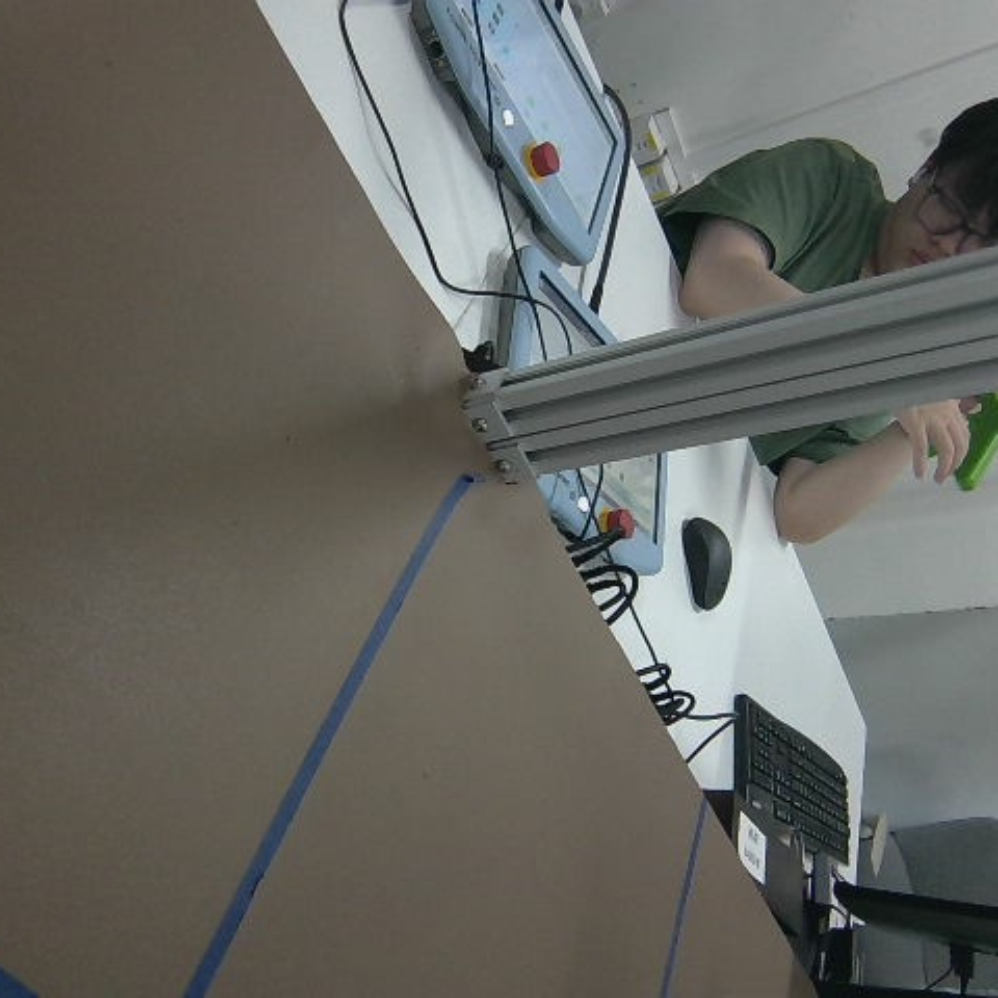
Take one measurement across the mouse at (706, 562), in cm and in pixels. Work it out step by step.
True size ≈ 10.1 cm
Edges: (706, 520), (706, 608)
Apparent size = 608 - 520 = 88 px
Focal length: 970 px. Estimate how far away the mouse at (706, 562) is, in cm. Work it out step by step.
Depth = focal length * true size / apparent size = 970 * 10.1 / 88 = 111.3 cm
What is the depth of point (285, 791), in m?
0.422
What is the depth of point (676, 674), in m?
1.052
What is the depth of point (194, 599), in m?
0.397
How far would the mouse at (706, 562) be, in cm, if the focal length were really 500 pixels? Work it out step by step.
Depth = focal length * true size / apparent size = 500 * 10.1 / 88 = 57.4 cm
